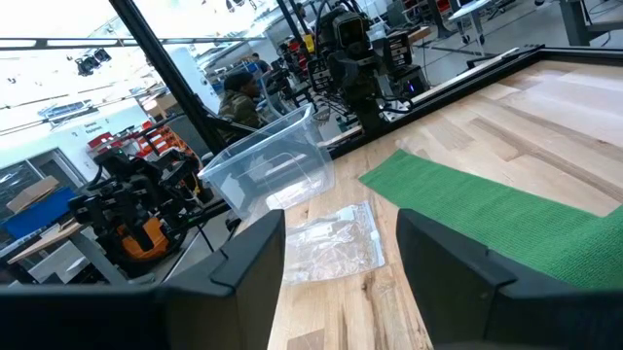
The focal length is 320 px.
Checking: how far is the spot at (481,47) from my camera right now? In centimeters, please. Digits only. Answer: 380.5
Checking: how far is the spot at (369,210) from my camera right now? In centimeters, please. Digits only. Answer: 46.5
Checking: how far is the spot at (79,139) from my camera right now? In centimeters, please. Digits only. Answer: 428.2
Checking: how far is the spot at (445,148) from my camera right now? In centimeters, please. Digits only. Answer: 51.2
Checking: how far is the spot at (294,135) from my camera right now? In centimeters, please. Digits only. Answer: 58.3
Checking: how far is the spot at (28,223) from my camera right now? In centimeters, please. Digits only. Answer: 250.6
